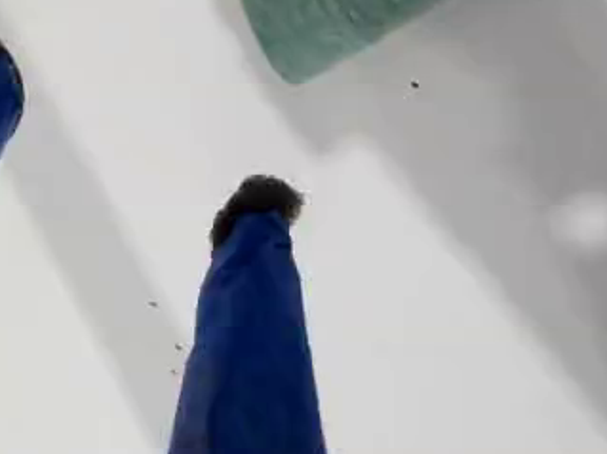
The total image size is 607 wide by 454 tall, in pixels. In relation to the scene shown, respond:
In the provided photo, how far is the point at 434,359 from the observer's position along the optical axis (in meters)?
0.211

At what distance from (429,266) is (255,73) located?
0.184ft

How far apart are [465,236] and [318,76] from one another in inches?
1.76

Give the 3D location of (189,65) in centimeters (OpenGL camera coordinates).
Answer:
(-2.6, 3.7, -21.2)

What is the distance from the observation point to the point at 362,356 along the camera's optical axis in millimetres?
221

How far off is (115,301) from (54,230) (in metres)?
0.027

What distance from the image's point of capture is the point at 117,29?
0.218 meters

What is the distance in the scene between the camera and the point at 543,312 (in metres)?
0.193

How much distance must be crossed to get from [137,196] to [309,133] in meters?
0.056

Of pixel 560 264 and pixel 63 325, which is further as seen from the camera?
pixel 63 325

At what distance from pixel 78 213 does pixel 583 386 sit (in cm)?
13.5

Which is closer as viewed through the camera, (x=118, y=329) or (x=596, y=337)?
(x=596, y=337)

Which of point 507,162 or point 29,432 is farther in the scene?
point 29,432

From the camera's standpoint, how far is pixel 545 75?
173 millimetres

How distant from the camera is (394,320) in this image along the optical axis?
212 mm

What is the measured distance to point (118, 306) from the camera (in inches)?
10.18

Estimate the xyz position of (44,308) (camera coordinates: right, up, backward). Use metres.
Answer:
(-0.078, -0.025, -0.276)

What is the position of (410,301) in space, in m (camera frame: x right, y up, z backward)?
(0.023, -0.016, -0.208)

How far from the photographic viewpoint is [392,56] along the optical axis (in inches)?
7.34

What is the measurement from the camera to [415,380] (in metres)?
0.216

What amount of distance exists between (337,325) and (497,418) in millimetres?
41
